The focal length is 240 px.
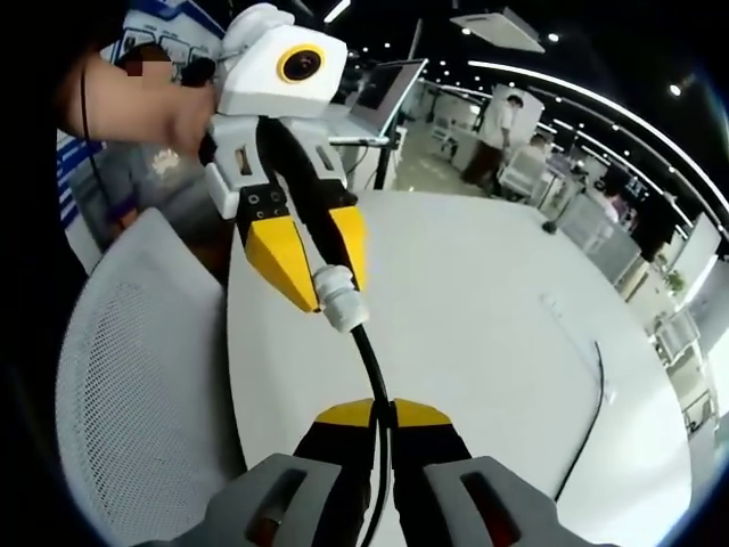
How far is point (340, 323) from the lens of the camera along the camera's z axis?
0.359ft

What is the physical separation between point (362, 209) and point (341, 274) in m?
0.45

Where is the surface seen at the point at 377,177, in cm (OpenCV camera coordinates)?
(1.0, -34.7, 74.4)

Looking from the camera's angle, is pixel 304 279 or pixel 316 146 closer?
pixel 304 279

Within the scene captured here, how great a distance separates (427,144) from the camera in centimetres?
417.2

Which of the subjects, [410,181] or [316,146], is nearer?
[316,146]

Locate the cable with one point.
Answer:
(374, 367)

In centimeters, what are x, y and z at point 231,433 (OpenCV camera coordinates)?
(-15.7, 16.6, 19.3)

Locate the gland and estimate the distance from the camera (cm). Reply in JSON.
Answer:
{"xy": [341, 300], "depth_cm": 11.0}

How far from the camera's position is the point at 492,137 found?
2.67 metres

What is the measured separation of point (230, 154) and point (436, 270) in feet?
1.25

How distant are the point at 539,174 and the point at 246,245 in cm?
329.7

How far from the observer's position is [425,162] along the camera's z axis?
3.66 m

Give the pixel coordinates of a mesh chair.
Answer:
(149, 388)

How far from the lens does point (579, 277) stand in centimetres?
56.5

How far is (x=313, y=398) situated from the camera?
0.23 m

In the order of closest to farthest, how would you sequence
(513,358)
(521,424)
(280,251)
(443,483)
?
(443,483)
(280,251)
(521,424)
(513,358)

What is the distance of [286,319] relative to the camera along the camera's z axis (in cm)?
29.8

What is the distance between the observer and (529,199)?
2.68 metres

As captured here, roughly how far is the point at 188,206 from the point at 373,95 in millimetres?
627
